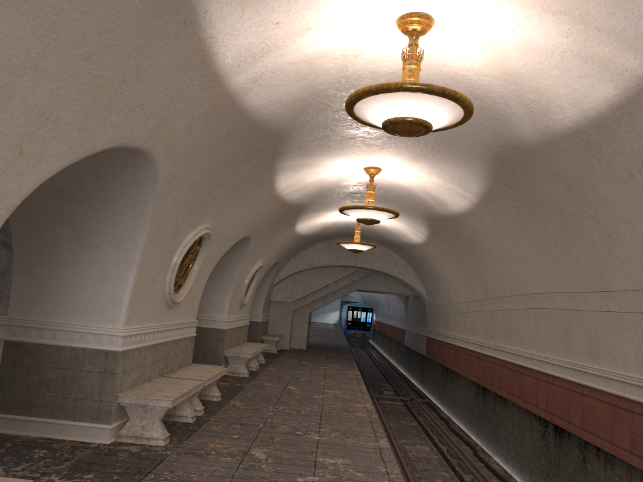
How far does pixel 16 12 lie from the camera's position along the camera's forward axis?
107 inches

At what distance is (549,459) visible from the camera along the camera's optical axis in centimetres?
831

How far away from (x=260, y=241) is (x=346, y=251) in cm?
698

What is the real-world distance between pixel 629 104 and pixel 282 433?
211 inches

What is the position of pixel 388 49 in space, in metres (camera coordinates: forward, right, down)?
(5.00, 0.60, -1.72)

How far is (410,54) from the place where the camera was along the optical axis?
4398 millimetres

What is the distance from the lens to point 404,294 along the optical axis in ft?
69.6

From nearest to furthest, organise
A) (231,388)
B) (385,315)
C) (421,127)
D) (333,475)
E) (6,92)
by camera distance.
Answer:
(6,92) → (421,127) → (333,475) → (231,388) → (385,315)

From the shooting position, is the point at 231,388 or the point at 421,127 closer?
the point at 421,127

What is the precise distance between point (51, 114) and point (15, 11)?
2.73ft

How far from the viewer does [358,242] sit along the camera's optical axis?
44.3 ft

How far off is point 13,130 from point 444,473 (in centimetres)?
934

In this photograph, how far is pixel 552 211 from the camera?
6896mm

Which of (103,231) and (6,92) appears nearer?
(6,92)

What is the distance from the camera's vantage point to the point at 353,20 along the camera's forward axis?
446cm

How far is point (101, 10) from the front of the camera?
10.3ft

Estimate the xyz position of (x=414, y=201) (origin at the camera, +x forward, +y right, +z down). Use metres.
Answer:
(10.92, 1.83, -0.78)

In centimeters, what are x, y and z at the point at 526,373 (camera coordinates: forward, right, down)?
(932, 343, 222)

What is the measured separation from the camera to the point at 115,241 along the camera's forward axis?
19.8 feet

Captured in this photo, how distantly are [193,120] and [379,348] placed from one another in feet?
113

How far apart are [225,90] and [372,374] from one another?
21.4m

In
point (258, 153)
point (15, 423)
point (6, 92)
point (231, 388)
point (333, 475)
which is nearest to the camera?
point (6, 92)

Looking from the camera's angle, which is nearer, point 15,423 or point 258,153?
point 15,423
